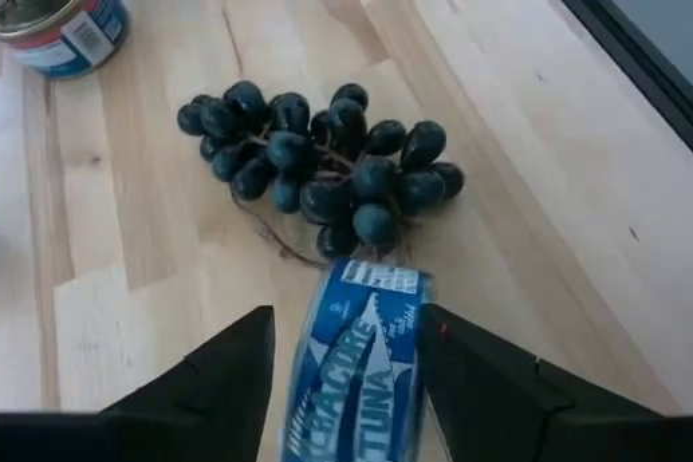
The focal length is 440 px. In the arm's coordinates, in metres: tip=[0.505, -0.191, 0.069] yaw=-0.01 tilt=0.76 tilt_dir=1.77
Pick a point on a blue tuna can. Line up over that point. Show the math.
Blue tuna can: pixel (357, 360)
Going straight down, the gripper lands at: (352, 323)
Gap right in the image ≈ 0.001 m
Gap up in the image ≈ -0.010 m
Image right, in the arm's axes = (cos(yaw), sin(yaw)) = (cos(-0.01), sin(-0.01)) = (1.000, -0.010)
Image up, in the arm's axes = (-sin(yaw), cos(yaw)) = (0.010, 1.000)
Move = gap right × image right + gap up × image up = 0.001 × (1.000, -0.010) + (-0.010) × (0.010, 1.000) = (0.001, -0.010) m
Goal = tip + move = (0.505, -0.191) + (0.001, -0.010) = (0.506, -0.201) m
Distance to move = √(0.001² + (-0.010)²) = 0.010 m
Lined up to begin with (within 0.02 m)? 0.010 < 0.02, so yes
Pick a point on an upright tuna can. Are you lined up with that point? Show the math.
Upright tuna can: pixel (54, 24)
Going straight down, the gripper lands at: (352, 323)
Gap right in the image ≈ -0.180 m
Gap up in the image ≈ 0.201 m
Image right, in the arm's axes = (cos(yaw), sin(yaw)) = (cos(-0.01), sin(-0.01)) = (1.000, -0.010)
Image up, in the arm's axes = (-sin(yaw), cos(yaw)) = (0.010, 1.000)
Move = gap right × image right + gap up × image up = -0.180 × (1.000, -0.010) + 0.201 × (0.010, 1.000) = (-0.178, 0.203) m
Goal = tip + move = (0.505, -0.191) + (-0.178, 0.203) = (0.327, 0.012) m
Distance to move = √((-0.178)² + 0.203²) = 0.270 m
Lined up (within 0.02 m)? 0.270 ≥ 0.02, so no
